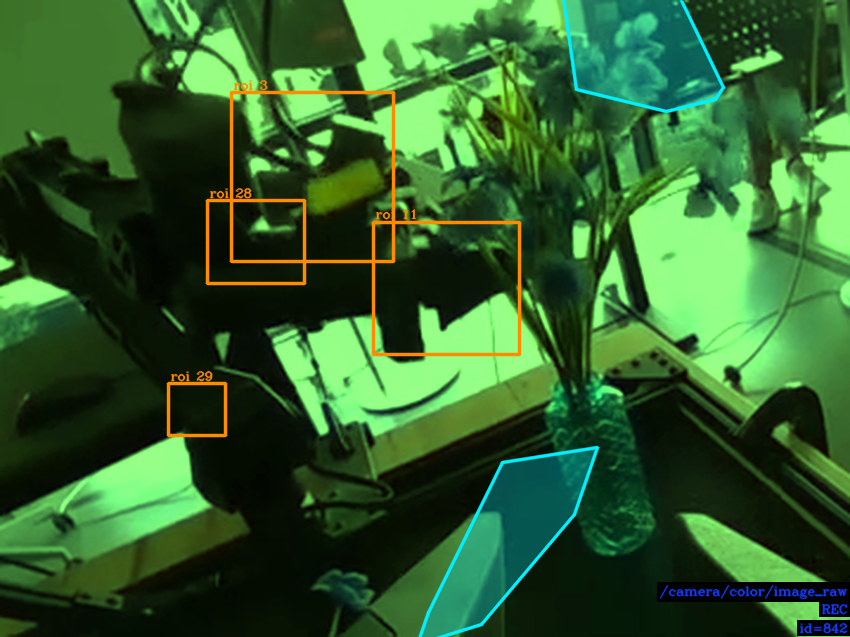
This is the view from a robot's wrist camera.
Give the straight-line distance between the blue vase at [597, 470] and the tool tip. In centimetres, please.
42.0 cm
